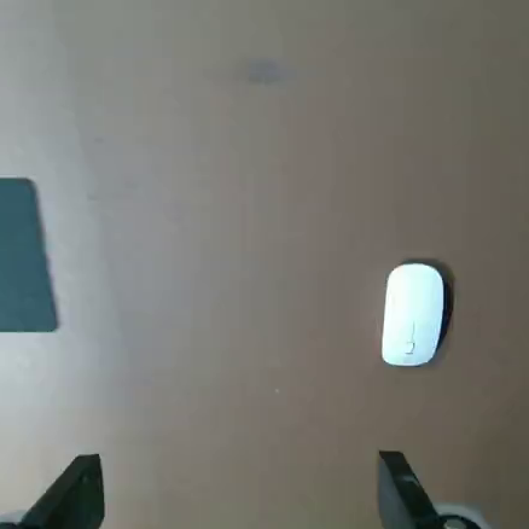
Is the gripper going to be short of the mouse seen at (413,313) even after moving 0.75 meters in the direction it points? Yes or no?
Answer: No
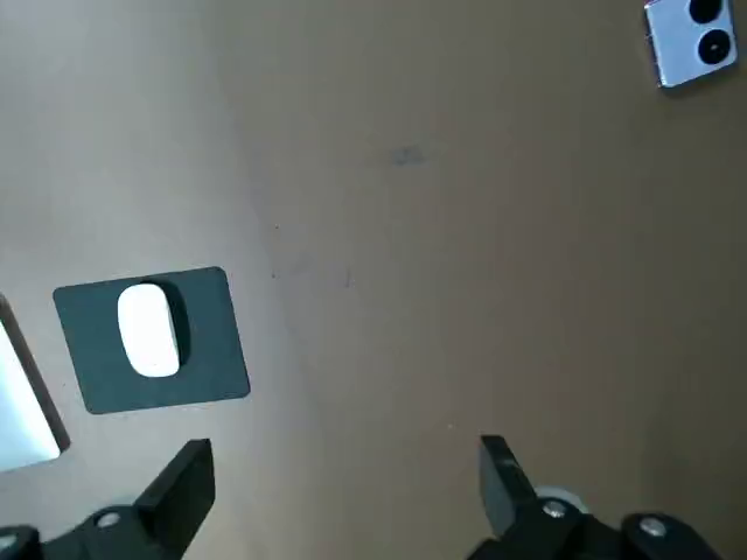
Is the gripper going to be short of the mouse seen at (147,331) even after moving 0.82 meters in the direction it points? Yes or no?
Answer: No
